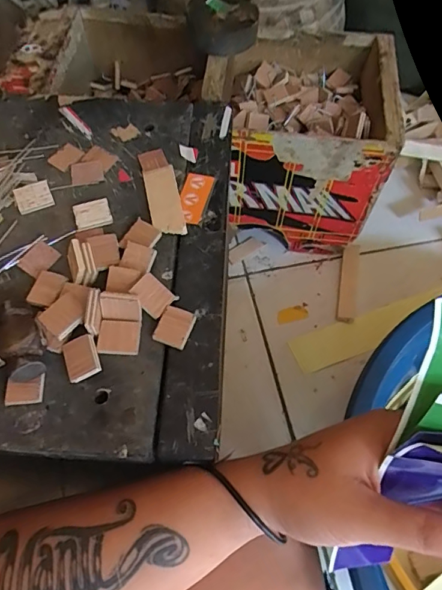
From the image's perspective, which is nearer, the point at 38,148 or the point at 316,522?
the point at 316,522

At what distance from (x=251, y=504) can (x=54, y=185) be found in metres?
0.25

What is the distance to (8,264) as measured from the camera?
29.6 cm

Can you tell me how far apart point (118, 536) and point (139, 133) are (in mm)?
283

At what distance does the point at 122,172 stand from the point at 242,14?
18.3 cm

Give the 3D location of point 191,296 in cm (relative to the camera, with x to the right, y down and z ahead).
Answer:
(-1.9, 0.1, 28.9)

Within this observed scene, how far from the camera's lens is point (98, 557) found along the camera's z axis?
230 mm

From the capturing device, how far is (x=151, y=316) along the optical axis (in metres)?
0.28

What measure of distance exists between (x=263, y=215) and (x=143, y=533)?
14.01 inches

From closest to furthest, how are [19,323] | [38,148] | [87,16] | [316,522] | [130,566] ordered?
[316,522]
[130,566]
[19,323]
[38,148]
[87,16]

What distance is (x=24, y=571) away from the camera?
8.99 inches

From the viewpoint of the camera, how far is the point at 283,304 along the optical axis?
1.698 feet

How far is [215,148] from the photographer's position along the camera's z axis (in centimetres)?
34.8

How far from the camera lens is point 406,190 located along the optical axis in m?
0.63

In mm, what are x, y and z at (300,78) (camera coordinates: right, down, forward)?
(91, -248, 513)

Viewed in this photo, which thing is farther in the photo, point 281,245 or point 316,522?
point 281,245

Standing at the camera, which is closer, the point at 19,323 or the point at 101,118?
the point at 19,323

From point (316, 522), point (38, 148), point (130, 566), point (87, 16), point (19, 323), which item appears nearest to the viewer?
point (316, 522)

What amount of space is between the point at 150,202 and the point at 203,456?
176mm

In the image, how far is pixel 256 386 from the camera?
47.6 centimetres

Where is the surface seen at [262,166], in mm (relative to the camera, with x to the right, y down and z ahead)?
(40, -126, 438)

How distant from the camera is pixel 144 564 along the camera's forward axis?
0.23 metres

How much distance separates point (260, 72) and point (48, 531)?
0.48m
